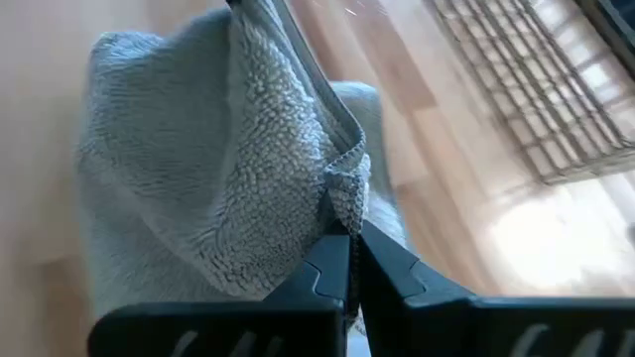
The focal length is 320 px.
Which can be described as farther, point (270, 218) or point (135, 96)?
point (135, 96)

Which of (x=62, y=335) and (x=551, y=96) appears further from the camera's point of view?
(x=551, y=96)

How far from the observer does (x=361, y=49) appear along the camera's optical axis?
0.251m

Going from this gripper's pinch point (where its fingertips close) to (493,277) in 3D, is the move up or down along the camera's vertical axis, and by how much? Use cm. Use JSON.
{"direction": "down", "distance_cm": 4.5}

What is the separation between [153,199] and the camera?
0.138m

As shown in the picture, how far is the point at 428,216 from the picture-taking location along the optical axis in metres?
0.211

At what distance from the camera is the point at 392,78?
0.250 meters

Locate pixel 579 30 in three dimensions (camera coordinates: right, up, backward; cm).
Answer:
(31.8, 18.5, -39.3)

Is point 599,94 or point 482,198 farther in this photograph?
point 599,94

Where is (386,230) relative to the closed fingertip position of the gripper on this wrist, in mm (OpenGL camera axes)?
(27, -11, -78)

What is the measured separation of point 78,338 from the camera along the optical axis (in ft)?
0.431

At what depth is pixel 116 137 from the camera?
0.141 m

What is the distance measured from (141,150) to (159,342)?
126mm

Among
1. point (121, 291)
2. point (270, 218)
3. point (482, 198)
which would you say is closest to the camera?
point (270, 218)

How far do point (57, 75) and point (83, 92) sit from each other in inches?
0.63

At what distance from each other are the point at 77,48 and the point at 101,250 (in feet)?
0.383

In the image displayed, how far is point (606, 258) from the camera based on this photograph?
0.253 meters

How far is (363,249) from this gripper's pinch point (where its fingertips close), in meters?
0.023

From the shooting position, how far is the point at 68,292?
136mm

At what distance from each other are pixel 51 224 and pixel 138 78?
7.6 cm

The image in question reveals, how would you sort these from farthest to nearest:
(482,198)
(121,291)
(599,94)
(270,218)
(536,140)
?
(599,94) → (536,140) → (482,198) → (121,291) → (270,218)

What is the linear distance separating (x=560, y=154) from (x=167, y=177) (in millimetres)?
316

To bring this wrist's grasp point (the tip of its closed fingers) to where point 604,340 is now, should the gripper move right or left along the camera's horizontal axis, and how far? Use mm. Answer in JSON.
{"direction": "right", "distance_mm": 21}

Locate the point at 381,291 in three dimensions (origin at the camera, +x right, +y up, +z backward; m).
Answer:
(0.013, -0.025, -0.071)

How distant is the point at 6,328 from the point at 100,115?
92mm

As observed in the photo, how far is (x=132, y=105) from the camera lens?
0.143 m

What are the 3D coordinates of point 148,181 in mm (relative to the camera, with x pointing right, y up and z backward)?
(-75, -1, -139)
